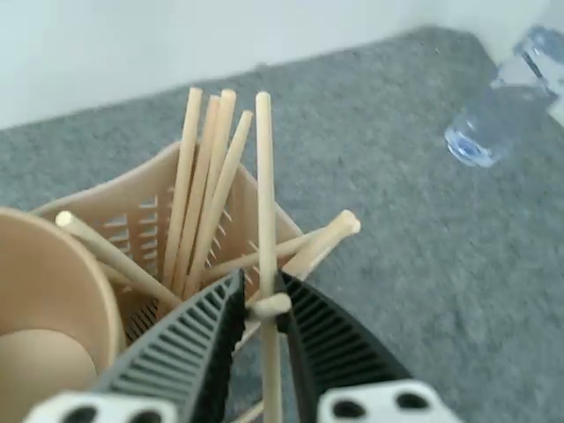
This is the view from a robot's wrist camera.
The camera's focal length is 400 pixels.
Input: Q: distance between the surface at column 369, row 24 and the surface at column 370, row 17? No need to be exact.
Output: 1cm.
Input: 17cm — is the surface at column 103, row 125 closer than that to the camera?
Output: No.
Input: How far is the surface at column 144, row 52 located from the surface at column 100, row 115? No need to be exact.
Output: 7cm.
